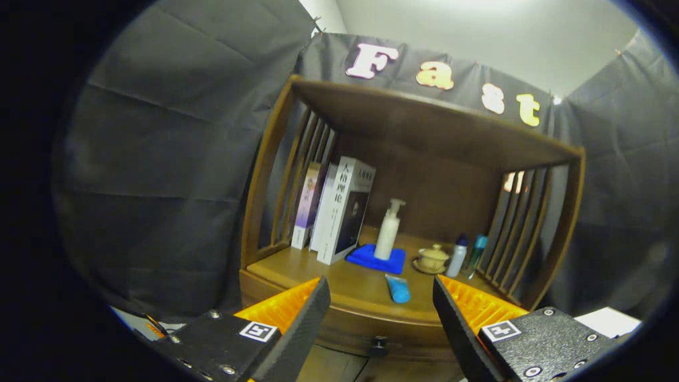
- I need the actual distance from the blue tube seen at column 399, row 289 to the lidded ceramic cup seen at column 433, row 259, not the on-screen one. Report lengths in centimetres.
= 17.6
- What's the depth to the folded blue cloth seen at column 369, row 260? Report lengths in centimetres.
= 49.4
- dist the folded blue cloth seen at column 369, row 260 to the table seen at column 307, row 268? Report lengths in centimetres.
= 15.3
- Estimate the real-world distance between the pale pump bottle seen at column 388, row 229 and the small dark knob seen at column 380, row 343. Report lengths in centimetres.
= 31.4
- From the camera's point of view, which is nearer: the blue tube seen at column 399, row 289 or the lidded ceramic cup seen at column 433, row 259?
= blue tube
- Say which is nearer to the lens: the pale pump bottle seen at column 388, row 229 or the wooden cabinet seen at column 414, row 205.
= pale pump bottle
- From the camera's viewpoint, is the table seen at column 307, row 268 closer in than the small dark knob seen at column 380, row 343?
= no
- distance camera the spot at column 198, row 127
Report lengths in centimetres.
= 73.2
